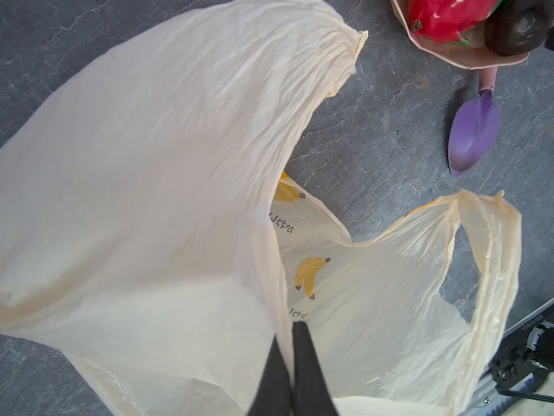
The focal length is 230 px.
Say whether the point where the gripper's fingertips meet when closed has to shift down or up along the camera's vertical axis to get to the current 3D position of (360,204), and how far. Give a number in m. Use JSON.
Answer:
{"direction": "up", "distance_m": 0.055}

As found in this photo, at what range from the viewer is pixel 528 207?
14.27 inches

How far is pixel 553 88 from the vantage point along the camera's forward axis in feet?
1.164

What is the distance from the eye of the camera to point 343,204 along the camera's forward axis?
317 millimetres

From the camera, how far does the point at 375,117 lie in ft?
1.032

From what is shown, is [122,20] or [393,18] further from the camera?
[393,18]

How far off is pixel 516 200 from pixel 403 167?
0.211 metres

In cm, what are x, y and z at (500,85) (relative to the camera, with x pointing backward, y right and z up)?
(-34.0, 34.3, 17.6)

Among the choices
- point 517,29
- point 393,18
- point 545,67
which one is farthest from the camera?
point 545,67

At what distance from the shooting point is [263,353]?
174 millimetres

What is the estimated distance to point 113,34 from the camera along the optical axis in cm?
26.6

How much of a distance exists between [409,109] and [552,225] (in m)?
0.323

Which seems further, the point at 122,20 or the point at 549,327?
the point at 549,327

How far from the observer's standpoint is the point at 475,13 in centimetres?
24.2

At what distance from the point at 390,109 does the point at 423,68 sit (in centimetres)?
7.5

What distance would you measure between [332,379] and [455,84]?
1.297ft

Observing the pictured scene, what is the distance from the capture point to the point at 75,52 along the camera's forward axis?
26.3cm

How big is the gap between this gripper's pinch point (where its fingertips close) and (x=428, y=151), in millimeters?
345

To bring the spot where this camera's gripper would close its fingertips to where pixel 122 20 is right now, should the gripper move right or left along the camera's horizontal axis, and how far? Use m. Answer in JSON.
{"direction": "left", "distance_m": 0.176}

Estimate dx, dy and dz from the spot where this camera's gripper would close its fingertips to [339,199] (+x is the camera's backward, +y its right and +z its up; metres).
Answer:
(-0.221, 0.083, 0.060)

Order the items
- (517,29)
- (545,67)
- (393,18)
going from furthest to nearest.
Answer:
(545,67)
(393,18)
(517,29)

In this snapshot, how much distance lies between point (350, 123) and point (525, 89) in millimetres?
302

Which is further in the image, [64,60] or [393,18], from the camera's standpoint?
[393,18]

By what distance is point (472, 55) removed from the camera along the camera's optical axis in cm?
28.0

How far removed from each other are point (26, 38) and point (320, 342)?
415 mm

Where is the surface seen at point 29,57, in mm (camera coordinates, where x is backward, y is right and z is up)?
(-258, -263, 149)

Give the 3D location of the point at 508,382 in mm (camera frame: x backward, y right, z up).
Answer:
(-370, 383, -268)
